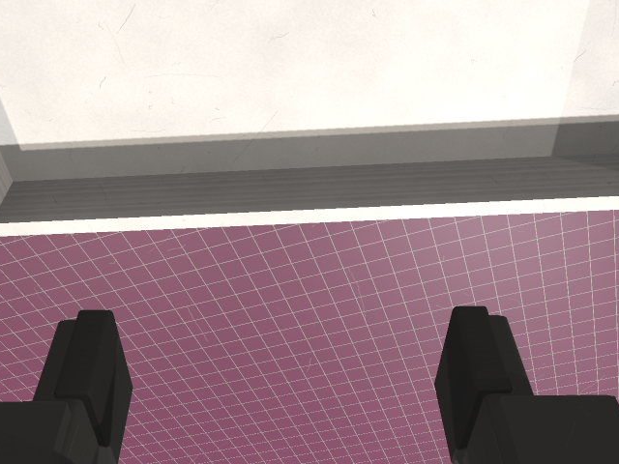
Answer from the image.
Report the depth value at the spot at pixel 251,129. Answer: ~24.0 centimetres
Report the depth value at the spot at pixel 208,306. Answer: ~30.9 centimetres
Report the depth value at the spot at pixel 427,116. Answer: ~23.8 centimetres
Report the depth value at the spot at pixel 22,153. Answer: ~24.4 centimetres
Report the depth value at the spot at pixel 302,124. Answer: ~23.9 centimetres
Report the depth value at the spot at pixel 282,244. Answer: ~28.2 centimetres
